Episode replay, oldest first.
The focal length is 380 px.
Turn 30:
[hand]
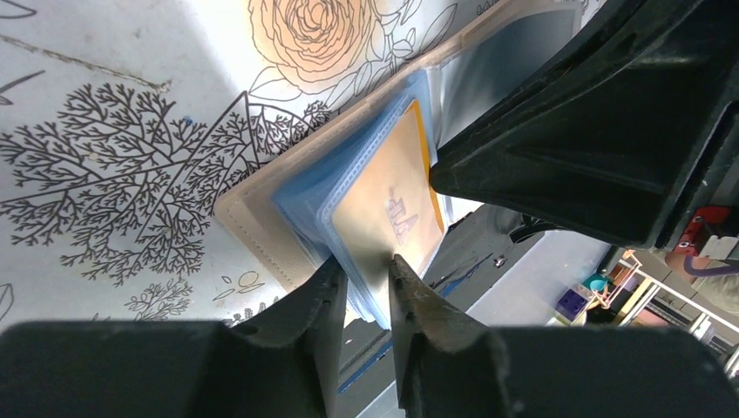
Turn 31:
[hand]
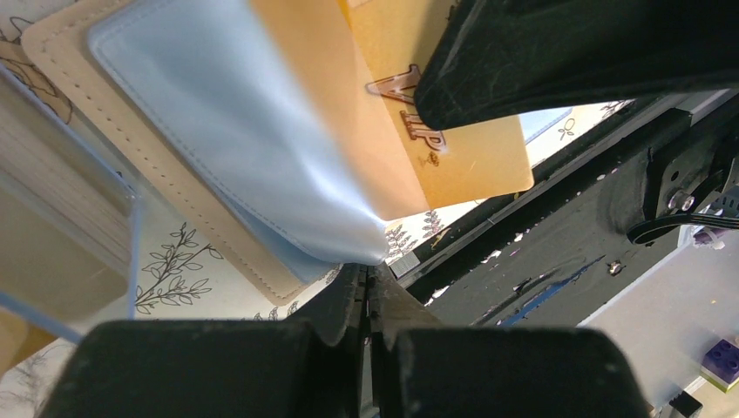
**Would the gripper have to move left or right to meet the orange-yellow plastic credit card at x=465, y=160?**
Right

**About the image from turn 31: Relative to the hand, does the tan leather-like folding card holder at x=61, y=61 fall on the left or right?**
Left

